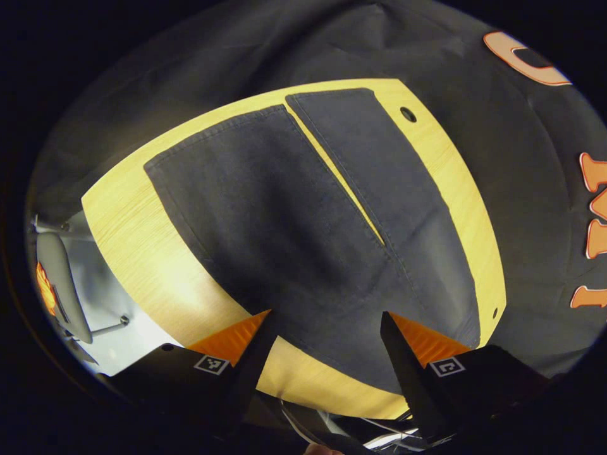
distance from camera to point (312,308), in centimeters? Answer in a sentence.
The z-distance from the camera to point (312,308) is 24.3 centimeters.

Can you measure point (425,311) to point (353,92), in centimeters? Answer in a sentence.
A string stretched from point (425,311) to point (353,92) would measure 52.3 centimeters.

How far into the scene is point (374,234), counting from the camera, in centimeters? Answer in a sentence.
Measured from the camera, point (374,234) is 28.8 centimeters away.

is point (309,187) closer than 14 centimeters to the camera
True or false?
False.

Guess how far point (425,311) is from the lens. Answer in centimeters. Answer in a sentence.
Looking through the camera, point (425,311) is about 30.6 centimeters away.

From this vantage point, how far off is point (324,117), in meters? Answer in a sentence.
Looking through the camera, point (324,117) is about 0.287 meters away.

